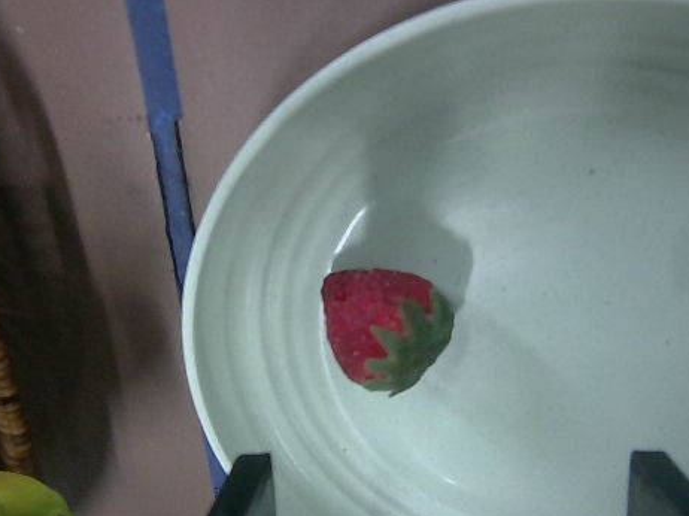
Q1. In the wrist-mounted camera's frame, is an up or a down shift needed to point at the strawberry at pixel [387, 315]?
A1. Up.

Q2. Left or right of the gripper: the strawberry at pixel [387, 315]?
A2. Left.

Q3. Say the depth of the strawberry at pixel [387, 315].
A3. 0.162 m.

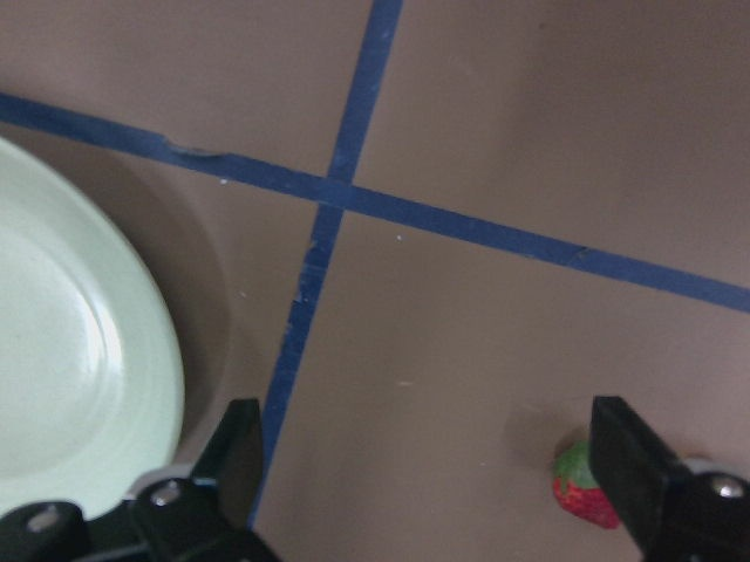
Q4. In the wrist-mounted camera's frame, is an up or a down shift needed to point at the strawberry at pixel [579, 494]?
A4. Down.

Q5. Left or right of the gripper: the strawberry at pixel [579, 494]?
A5. Right.

Q6. Say the depth of the strawberry at pixel [579, 494].
A6. 0.229 m.

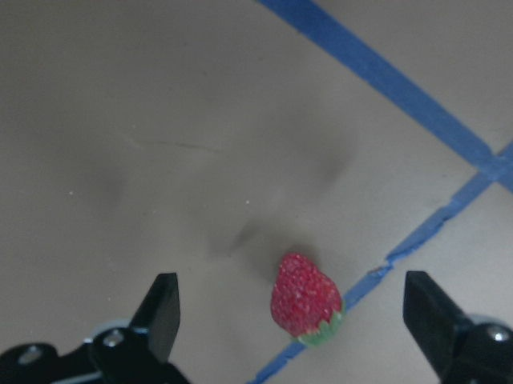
Q7. Say the depth of the strawberry at pixel [307, 304].
A7. 0.159 m.

